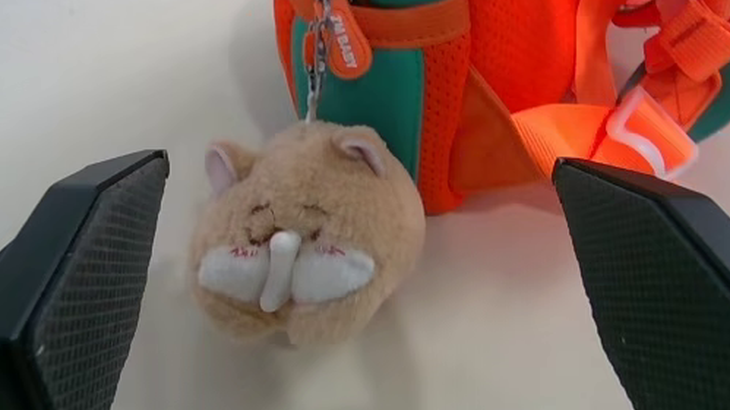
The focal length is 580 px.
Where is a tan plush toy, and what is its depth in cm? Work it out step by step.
Position in the image: (310, 232)
Opposite edges: (199, 222), (422, 245)
Apparent size = sqrt((422 - 199)**2 + (245 - 222)**2) = 224 px
Real size ~ 6.0 cm
Depth = focal length * real size / apparent size = 580 * 6.0 / 224 = 15.5 cm
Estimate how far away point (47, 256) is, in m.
0.064
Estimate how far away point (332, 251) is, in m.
0.140
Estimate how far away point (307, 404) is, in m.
0.164
